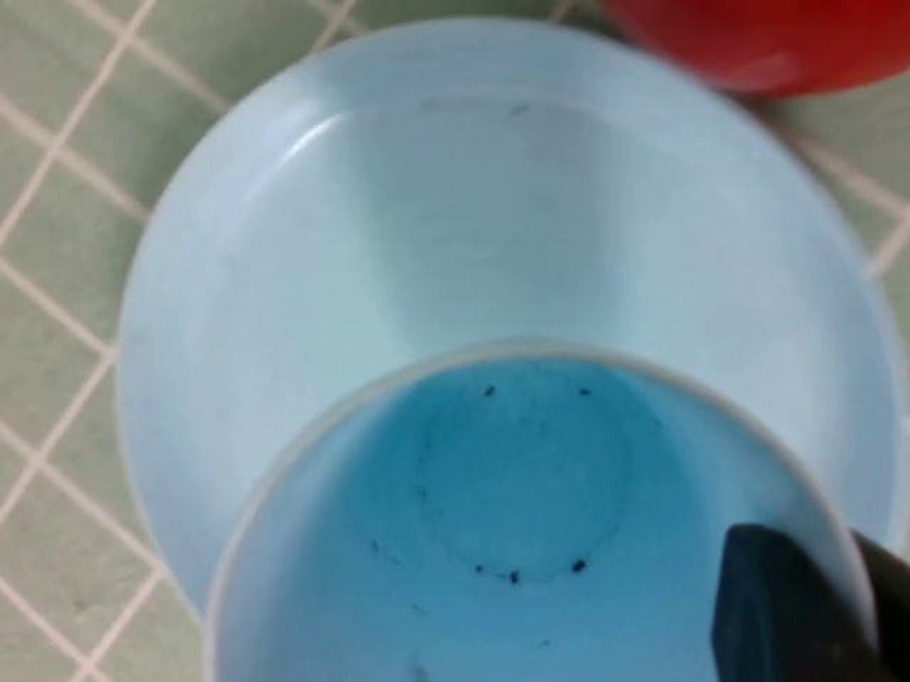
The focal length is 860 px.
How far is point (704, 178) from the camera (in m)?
0.240
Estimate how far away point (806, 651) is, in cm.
8.2
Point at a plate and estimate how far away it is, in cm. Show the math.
Location: (441, 188)
Endpoints: (121, 334), (862, 265)
Size in the image = √((862 - 121)² + (334 - 265)²) = 744 px
Physical size ≈ 20.5 cm
Distance = focal length × physical size / size in the image = 860 × 20.5 / 744 = 23.7 cm
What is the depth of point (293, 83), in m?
0.250
